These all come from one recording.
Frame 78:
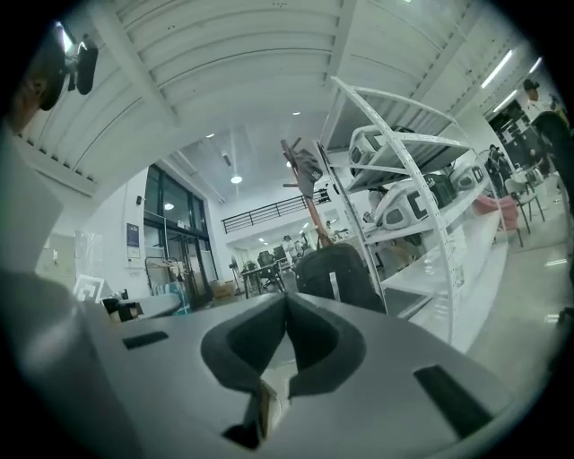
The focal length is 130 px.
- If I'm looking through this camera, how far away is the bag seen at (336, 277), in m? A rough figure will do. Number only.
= 0.5
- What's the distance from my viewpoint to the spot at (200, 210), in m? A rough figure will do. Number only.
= 5.3
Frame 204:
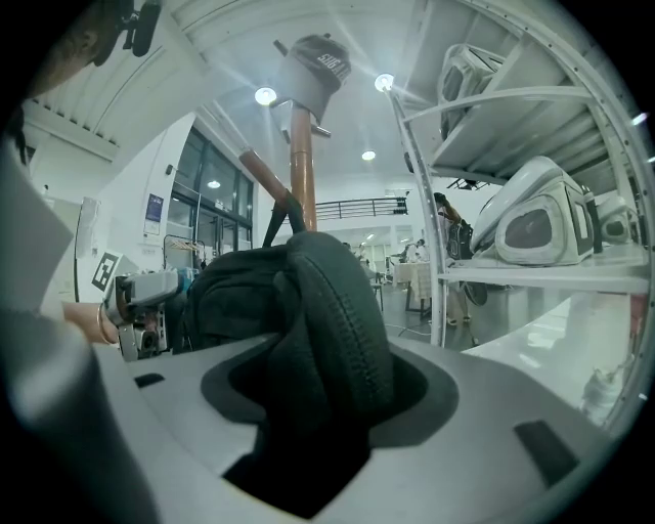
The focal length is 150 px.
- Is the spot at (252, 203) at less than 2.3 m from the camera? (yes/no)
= no
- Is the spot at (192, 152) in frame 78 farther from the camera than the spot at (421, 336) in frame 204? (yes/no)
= yes
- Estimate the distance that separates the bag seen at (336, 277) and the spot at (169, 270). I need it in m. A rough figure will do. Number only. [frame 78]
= 4.0
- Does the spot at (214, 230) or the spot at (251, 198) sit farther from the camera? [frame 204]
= spot at (251, 198)
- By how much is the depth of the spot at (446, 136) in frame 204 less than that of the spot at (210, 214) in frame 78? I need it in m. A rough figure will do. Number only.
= 5.1
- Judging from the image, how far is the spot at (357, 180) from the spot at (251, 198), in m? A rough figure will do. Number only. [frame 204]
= 4.2
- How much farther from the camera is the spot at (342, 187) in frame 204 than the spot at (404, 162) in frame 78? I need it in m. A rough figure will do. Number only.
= 5.2
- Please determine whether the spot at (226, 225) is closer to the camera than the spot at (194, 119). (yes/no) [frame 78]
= no
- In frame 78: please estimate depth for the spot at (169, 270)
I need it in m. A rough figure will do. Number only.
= 2.8
